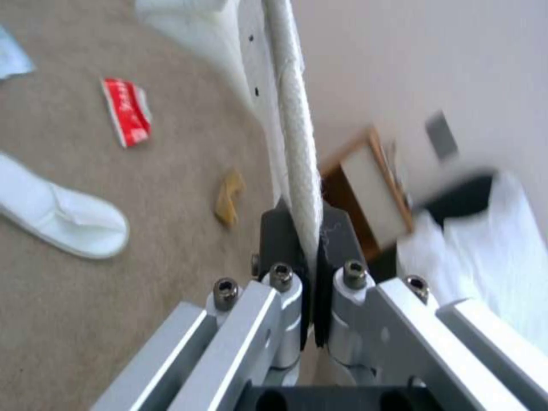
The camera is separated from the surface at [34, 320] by 19.0 in.
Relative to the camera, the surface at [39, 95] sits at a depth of 24.7 in.
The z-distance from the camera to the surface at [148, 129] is 31.1 in.
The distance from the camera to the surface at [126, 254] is 25.5 in.
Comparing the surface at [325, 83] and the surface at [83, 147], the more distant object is the surface at [325, 83].
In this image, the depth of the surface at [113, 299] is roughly 23.3 in.
